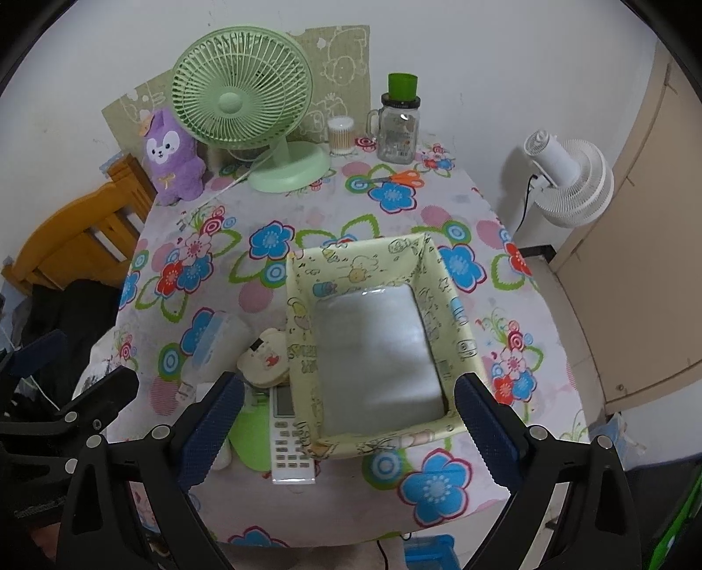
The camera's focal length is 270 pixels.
Q1. Would the yellow box at pixel (303, 333) be farther from the viewpoint than pixel (475, 145)? Reply YES or NO.
A1. NO

Q2. Which lies at the greater depth: pixel (275, 162) or pixel (138, 424)?
A2. pixel (275, 162)

Q3. So how far is the yellow box at pixel (303, 333) from pixel (354, 81)? No need to be exact. Say it as you would aloud.
A3. fifty-three centimetres

Q4. how far is pixel (138, 424) from pixel (198, 306) in real life
No need to be exact. Say it as you would aloud.
A4. twenty-one centimetres

Q5. Which has the larger distance to the camera, pixel (198, 306) or pixel (470, 336)?
A5. pixel (198, 306)

Q6. Estimate the distance between the camera and pixel (240, 241). No need to be exact. Say it as you would aloud.
A6. forty-one centimetres

Q7. Depth estimate for pixel (354, 81), please. No need to be exact. Say it as you would aloud.
A7. forty-three centimetres

